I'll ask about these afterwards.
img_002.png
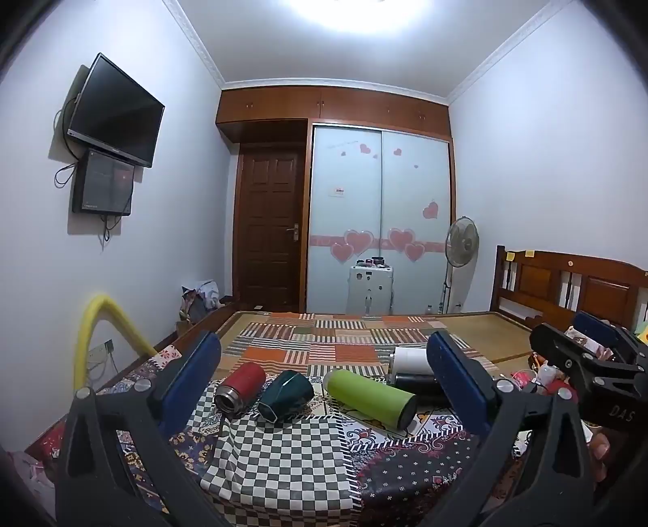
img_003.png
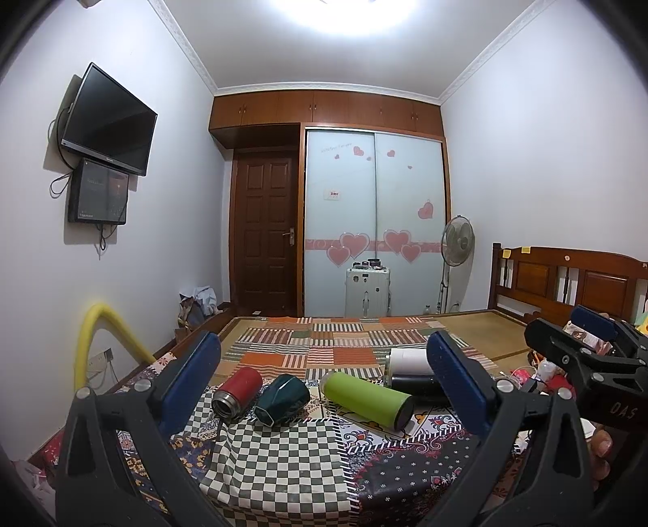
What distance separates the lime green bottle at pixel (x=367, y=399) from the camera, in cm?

35.6 centimetres

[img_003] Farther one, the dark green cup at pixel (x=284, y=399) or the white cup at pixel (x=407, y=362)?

the white cup

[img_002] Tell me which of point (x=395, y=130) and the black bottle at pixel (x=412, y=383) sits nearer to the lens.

the black bottle at pixel (x=412, y=383)

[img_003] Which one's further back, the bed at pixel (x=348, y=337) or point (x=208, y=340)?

the bed at pixel (x=348, y=337)

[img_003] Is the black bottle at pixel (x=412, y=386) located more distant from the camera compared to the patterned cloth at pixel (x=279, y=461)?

yes

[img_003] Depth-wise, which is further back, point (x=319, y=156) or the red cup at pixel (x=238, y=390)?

point (x=319, y=156)

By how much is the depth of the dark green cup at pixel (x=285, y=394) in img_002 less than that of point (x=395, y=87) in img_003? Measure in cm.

175.9 centimetres

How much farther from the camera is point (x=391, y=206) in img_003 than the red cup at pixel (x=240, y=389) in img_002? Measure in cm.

197.3 centimetres

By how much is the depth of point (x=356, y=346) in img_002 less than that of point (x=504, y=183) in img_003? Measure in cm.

34.1 centimetres

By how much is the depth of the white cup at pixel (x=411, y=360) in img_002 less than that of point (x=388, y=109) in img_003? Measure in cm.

177.6 centimetres

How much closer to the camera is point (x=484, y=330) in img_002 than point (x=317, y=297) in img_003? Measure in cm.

114.2 centimetres

